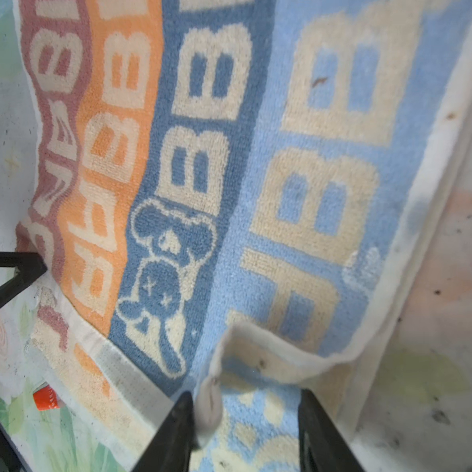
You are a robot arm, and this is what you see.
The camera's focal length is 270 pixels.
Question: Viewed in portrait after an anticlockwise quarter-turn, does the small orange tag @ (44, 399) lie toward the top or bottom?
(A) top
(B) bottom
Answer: (B)

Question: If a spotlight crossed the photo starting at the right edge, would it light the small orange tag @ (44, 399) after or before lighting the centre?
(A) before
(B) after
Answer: (B)

